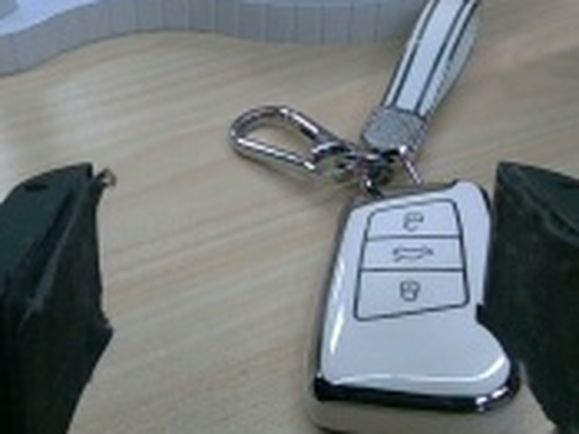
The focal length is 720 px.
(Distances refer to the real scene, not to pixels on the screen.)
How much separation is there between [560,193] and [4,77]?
0.670ft

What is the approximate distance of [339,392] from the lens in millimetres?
142

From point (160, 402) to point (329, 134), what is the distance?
0.097m

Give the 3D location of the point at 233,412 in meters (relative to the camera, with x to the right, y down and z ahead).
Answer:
(-0.012, 0.039, 0.148)

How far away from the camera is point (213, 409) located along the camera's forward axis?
0.488 ft

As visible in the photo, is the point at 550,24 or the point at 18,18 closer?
the point at 18,18

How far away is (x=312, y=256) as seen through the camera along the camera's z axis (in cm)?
18.2

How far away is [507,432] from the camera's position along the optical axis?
0.485 feet

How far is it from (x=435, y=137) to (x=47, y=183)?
15.1 cm

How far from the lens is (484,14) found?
281mm

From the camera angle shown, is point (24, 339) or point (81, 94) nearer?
point (24, 339)

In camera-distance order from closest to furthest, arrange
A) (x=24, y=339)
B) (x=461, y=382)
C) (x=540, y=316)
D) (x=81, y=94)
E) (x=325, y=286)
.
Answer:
(x=24, y=339) → (x=540, y=316) → (x=461, y=382) → (x=325, y=286) → (x=81, y=94)

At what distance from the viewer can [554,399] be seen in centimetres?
9.1

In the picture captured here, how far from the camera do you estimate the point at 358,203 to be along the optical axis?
0.580ft

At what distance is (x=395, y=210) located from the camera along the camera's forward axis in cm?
17.2

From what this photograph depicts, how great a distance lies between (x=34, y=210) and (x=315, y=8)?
188mm

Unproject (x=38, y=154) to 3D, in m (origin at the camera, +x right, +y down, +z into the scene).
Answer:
(-0.076, -0.019, 0.210)

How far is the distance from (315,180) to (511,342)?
10.9 cm

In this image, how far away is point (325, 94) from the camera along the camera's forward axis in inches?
9.34

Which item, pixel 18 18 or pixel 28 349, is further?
pixel 18 18

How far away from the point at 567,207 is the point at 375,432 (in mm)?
70

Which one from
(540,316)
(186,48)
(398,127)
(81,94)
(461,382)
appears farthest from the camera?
(186,48)

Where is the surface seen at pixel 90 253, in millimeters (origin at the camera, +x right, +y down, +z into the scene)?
(-26, 5, 94)
